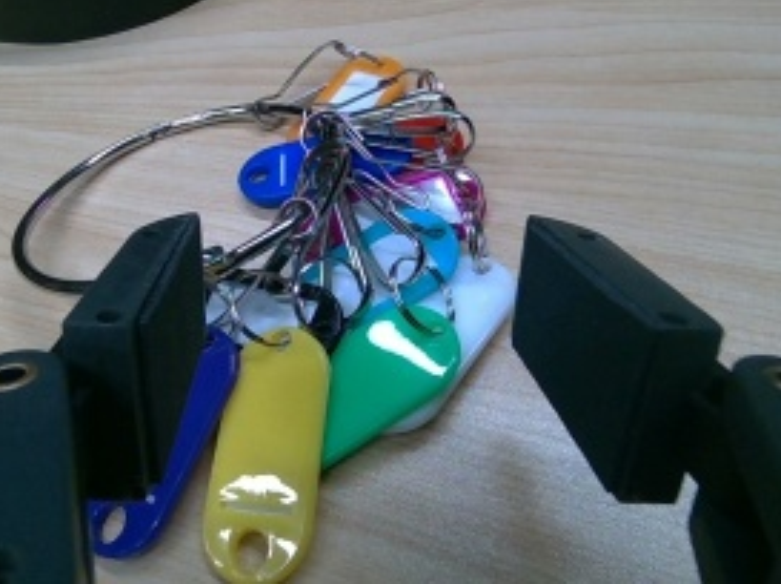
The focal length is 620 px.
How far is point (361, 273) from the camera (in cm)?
13.4
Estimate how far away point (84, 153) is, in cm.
19.7
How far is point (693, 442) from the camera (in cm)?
6.9
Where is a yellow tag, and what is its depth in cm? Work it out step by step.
Position in the image: (258, 516)
Edge pixels: (216, 450), (319, 462)
Apparent span = √((319 - 216)² + (462 - 450)²) = 104 px
Actual span ≈ 1.9 cm
Depth = focal length · actual span / apparent span = 620 · 1.9 / 104 = 11.3 cm
